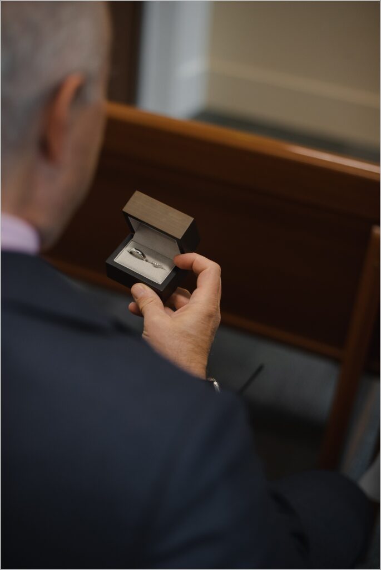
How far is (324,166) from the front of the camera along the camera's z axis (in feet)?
3.82

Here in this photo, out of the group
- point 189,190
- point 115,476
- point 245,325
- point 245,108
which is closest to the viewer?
point 115,476

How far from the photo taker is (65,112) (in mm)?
469

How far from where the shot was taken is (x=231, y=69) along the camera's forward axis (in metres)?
2.93

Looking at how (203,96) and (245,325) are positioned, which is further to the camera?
(203,96)

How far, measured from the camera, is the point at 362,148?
2758 mm

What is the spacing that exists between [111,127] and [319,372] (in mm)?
777

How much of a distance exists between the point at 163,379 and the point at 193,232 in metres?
0.21

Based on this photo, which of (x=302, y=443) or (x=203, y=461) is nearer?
(x=203, y=461)

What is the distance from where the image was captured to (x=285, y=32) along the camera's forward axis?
2.69 metres

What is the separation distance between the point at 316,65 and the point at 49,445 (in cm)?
261

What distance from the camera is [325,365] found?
61.3 inches

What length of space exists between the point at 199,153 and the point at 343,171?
0.27 meters

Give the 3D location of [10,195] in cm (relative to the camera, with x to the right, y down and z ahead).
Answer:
(-14, -7, 49)

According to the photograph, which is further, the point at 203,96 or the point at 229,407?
the point at 203,96

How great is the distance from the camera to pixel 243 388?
2.65 feet

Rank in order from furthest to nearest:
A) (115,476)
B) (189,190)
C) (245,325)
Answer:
(245,325) → (189,190) → (115,476)

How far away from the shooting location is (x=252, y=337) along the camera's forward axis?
52.4 inches

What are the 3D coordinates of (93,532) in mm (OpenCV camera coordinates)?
(-70, 178, 456)

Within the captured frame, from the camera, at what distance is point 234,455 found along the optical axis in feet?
1.51

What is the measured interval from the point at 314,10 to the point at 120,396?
2531 millimetres

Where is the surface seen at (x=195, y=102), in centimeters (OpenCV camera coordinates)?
(2, -87, 300)

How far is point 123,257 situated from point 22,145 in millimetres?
199
